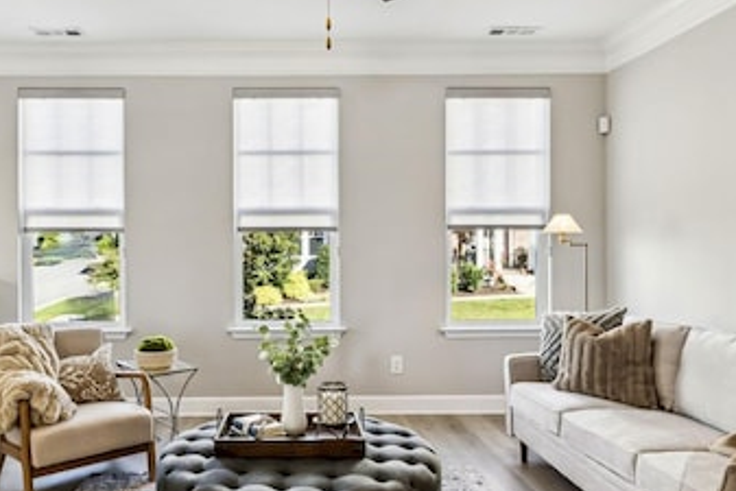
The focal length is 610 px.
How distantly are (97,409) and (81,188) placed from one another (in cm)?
196

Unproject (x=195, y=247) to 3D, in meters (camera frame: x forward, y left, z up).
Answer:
(4.61, 1.36, -0.02)

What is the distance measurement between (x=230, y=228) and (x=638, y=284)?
303cm

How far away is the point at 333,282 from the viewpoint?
482cm

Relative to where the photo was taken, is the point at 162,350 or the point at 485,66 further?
the point at 485,66

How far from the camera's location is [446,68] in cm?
491

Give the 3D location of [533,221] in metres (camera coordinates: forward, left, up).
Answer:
(5.04, -1.26, 0.18)

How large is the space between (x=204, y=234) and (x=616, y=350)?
9.53 ft

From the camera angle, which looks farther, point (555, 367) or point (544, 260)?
point (544, 260)

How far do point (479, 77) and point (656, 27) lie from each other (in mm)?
1197

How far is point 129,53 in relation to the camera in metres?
4.50

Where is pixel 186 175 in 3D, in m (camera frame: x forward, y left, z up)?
(4.60, 1.42, 0.54)

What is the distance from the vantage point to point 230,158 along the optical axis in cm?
464

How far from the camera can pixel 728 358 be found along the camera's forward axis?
3.23 metres

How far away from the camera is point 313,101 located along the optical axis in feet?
15.6

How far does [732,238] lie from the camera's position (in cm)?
378

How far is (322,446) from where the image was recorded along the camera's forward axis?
258 cm

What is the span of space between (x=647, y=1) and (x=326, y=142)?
230cm

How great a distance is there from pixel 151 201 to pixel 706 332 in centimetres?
369

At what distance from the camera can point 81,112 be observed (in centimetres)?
451
